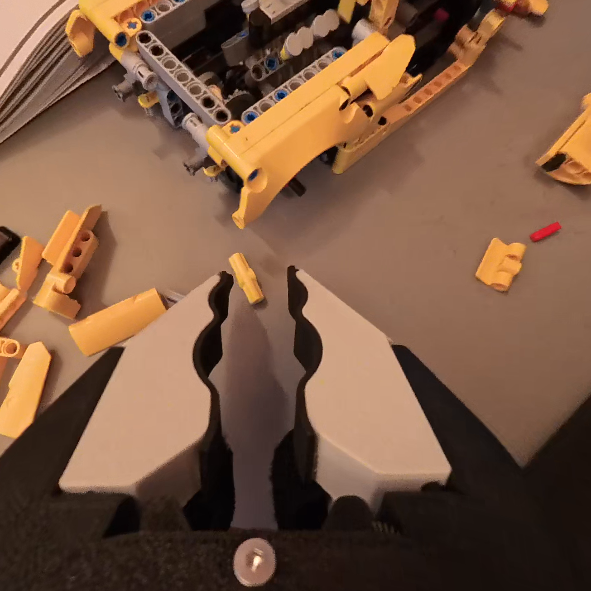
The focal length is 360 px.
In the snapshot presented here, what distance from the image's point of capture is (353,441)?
71mm

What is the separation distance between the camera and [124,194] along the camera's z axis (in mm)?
174

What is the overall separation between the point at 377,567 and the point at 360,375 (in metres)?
0.04

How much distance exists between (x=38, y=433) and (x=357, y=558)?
6.2 cm

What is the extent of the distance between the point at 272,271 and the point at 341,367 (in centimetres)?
9.3

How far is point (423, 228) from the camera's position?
19.0cm

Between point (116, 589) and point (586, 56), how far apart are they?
322mm

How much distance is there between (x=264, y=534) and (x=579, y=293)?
0.20 metres

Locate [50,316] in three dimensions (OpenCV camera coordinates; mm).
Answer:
(-110, 10, 154)

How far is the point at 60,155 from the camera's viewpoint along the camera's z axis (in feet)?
0.57

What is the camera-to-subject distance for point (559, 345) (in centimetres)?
18.2

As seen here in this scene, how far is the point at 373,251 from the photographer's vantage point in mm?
183

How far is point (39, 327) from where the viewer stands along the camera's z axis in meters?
0.15

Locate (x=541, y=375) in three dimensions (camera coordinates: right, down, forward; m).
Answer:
(0.111, 0.038, 0.177)

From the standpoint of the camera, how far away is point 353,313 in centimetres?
10.9

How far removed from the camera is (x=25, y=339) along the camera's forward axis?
0.15 metres

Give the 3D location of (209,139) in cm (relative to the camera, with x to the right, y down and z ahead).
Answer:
(-3.3, -5.8, 13.7)
